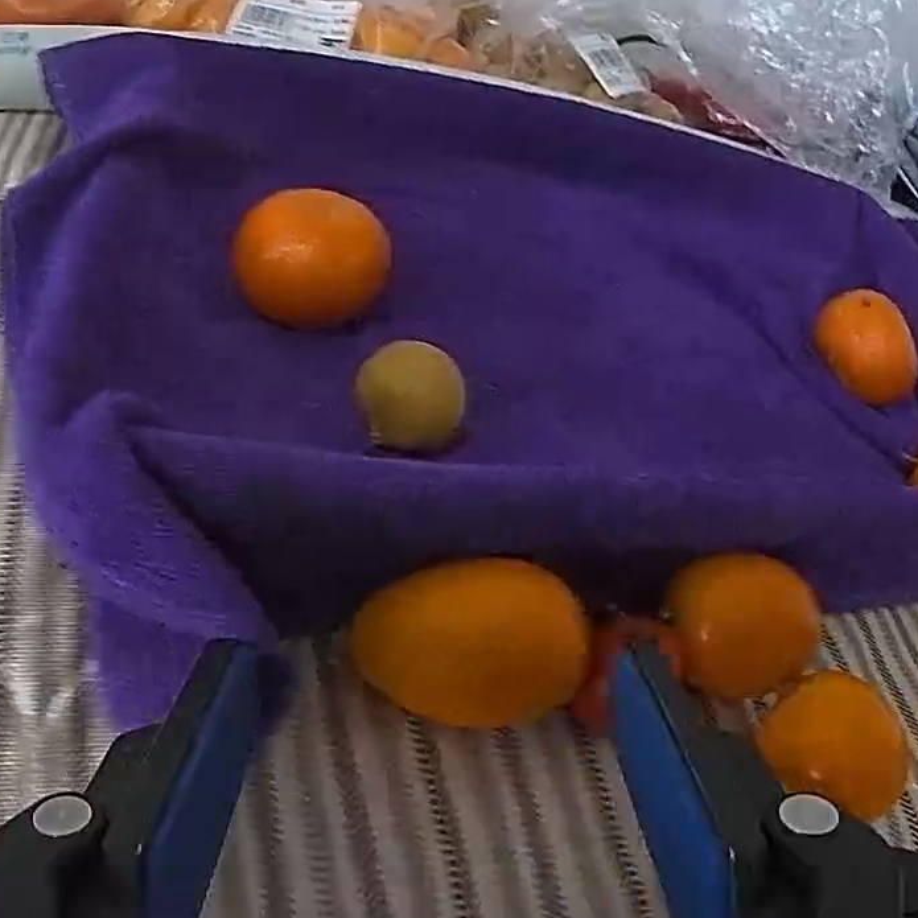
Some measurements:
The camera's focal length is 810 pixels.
to bring the purple towel at pixel (581,328) to the orange fruit at pixel (469,641), closer to camera or farther from camera?
A) closer
B) farther
A
Is the orange fruit at pixel (469,641) too wide to grasp if the fingers open to 1 cm?
A) Yes
B) No
A
If the orange fruit at pixel (469,641) were slid to the purple towel at pixel (581,328), which way would it move in the image, down or up?
A) down
B) up
B
